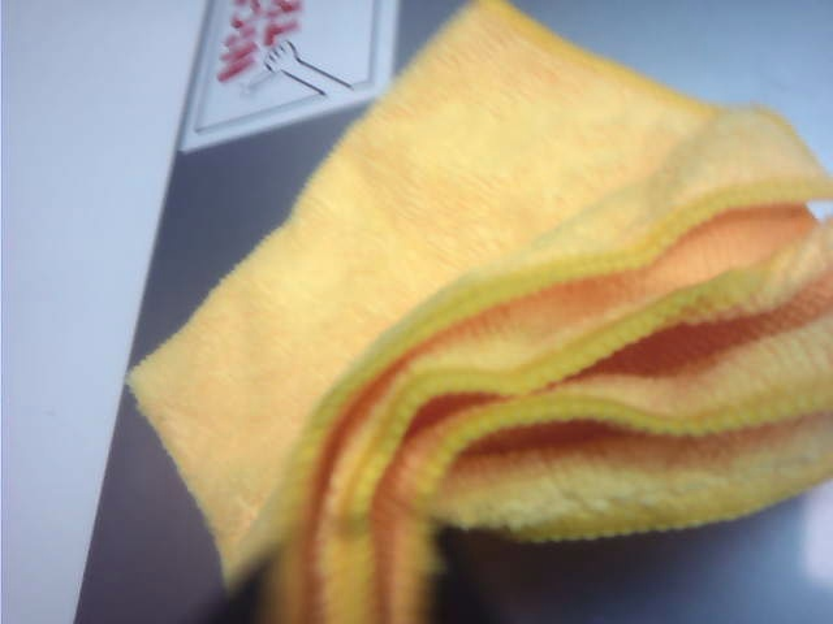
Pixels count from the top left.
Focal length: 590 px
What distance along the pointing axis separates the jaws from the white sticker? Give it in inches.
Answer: 7.1 inches.
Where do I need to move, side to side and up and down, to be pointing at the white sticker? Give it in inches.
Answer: Left 1.9 inches, then up 1.7 inches.
